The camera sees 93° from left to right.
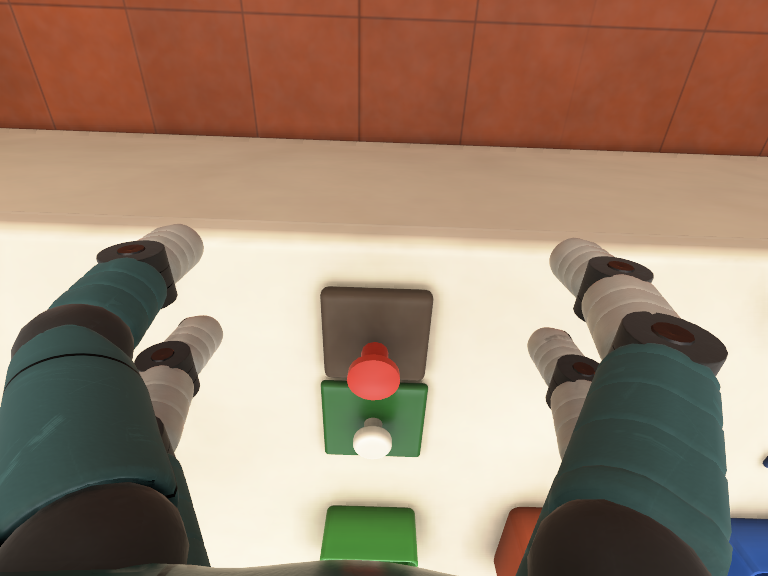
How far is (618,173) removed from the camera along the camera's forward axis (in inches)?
30.66

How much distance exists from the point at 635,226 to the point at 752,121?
1.026 m

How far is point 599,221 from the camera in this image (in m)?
0.479

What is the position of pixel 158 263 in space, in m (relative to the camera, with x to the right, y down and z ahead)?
(-0.062, -0.007, 0.101)

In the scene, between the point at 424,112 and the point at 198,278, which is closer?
the point at 198,278

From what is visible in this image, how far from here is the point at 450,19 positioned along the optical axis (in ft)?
3.103

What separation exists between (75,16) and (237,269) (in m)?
1.192

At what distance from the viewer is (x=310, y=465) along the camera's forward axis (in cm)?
38.2

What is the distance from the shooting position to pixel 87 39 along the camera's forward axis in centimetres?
97.6

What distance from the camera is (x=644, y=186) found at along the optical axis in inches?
26.56

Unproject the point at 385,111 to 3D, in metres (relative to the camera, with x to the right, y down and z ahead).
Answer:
(0.004, -0.507, 1.051)

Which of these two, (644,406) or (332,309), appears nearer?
(644,406)

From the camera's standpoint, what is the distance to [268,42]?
974 mm

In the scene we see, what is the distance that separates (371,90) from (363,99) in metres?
0.032

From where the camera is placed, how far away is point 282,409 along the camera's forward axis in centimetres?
34.3

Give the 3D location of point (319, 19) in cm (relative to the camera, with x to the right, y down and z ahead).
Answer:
(-16.7, -69.6, 94.9)

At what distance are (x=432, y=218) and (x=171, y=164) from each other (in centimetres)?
54.9

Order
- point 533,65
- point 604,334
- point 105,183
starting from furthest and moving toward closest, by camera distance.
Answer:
point 533,65 → point 105,183 → point 604,334

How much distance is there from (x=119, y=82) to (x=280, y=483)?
1.185 m

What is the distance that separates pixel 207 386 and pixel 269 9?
1.018 m

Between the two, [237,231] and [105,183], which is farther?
[105,183]

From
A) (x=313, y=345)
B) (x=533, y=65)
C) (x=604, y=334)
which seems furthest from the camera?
(x=533, y=65)

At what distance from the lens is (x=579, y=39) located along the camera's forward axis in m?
0.963
